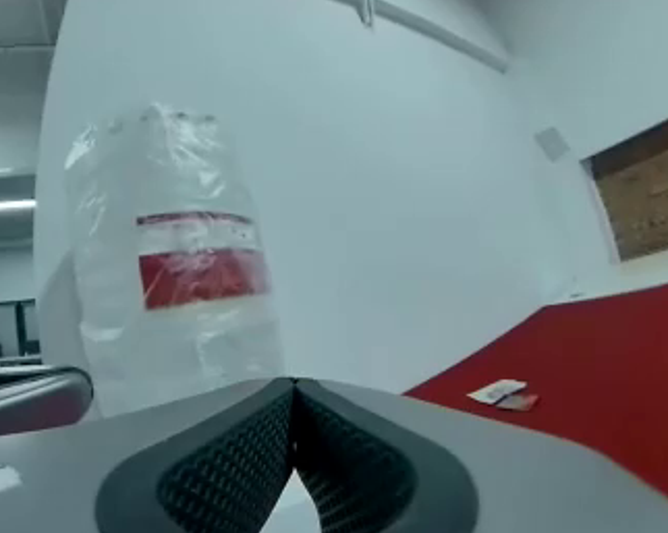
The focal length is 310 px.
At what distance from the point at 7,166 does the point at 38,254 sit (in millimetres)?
2107

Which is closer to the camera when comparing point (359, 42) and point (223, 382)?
point (223, 382)

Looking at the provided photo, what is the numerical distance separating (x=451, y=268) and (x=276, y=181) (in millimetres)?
580

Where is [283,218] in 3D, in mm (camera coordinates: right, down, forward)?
(-109, -102, 661)

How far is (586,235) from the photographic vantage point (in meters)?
1.53

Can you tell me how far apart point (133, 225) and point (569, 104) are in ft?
7.03

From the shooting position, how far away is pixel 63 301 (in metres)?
0.41

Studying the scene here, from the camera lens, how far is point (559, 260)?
1.41 metres

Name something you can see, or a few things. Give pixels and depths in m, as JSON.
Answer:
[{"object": "bottle", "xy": [175, 266], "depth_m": 0.287}]

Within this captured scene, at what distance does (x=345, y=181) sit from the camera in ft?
2.52

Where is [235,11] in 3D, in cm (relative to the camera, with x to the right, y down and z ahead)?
(-26.5, -71.1, 67.2)

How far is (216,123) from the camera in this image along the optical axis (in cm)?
35.1

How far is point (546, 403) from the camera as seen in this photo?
0.50 m

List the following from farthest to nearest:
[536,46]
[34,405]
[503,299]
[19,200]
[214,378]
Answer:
[19,200] > [536,46] > [503,299] > [214,378] > [34,405]

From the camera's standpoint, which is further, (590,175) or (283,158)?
(590,175)

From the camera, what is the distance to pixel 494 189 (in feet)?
3.84

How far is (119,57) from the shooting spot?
49.7 centimetres

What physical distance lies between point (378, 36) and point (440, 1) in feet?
2.37
